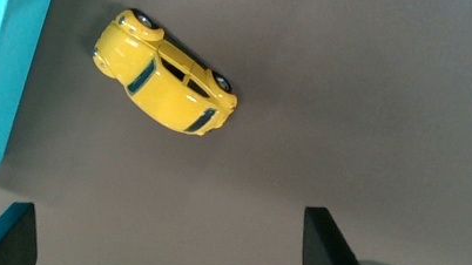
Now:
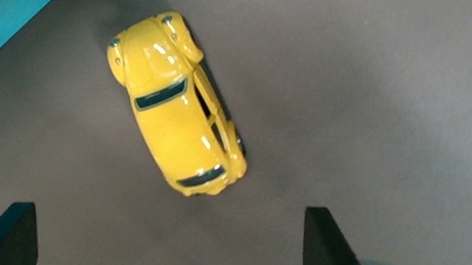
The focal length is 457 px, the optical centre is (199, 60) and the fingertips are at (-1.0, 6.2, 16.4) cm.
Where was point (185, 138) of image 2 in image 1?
[172, 101]
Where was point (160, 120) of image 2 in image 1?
[148, 96]
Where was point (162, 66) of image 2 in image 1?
[133, 56]
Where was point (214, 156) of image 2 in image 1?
[201, 104]
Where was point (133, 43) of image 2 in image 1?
[106, 48]
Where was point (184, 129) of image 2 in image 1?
[168, 95]
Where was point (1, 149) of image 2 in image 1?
[63, 153]
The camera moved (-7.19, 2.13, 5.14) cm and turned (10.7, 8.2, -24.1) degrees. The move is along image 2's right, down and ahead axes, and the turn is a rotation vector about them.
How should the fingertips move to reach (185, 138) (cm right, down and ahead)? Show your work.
In image 1: (172, 101)
Lens distortion: small
With the camera's turn undone = (172, 101) rotated by (-10.7, -8.2, 24.1) degrees = (71, 159)
Parallax in x = 71 − 185 = -114 px
Pixels from centre = 71 − 199 = -128 px
Depth = (focal length × move right − pixels from centre × move ahead) ÷ parallax = (457 × (-7.19) − (-128) × 5.14) ÷ (-114) = (-3285.83 − (-657.92)) ÷ (-114) = -2627.91 ÷ (-114) = 23.1 cm
Right of the camera = (x − centre x) × depth ÷ focal length = (185 − 199) × 23.1 ÷ 457 = -0.7 cm
Down from the camera = (y − centre y) × depth ÷ focal length = (138 − 60) × 23.1 ÷ 457 = 3.9 cm
Offset = (right, down, depth) − fingertips = (-0.7, 3.9, 23.1) − (-1.0, 6.2, 16.4) = (0.3, -2.3, 6.7) cm
Would closing now pinch that exact spot? no
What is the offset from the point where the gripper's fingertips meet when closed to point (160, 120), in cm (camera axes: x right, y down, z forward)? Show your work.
In image 1: (148, 96)
Lens distortion: small
With the camera's turn undone = (148, 96) rotated by (-10.7, -8.2, 24.1) degrees = (50, 144)
Parallax in x = 50 − 160 = -110 px
Pixels from centre = 50 − 199 = -149 px
Depth = (focal length × move right − pixels from centre × move ahead) ÷ parallax = (457 × (-7.19) − (-149) × 5.14) ÷ (-110) = (-3285.83 − (-765.86)) ÷ (-110) = -2519.97 ÷ (-110) = 22.9 cm
Right of the camera = (x − centre x) × depth ÷ focal length = (160 − 199) × 22.9 ÷ 457 = -2.0 cm
Down from the camera = (y − centre y) × depth ÷ focal length = (120 − 60) × 22.9 ÷ 457 = 3.0 cm
Offset = (right, down, depth) − fingertips = (-2.0, 3.0, 22.9) − (-1.0, 6.2, 16.4) = (-1.0, -3.2, 6.5) cm
Would closing now pinch that exact spot? no
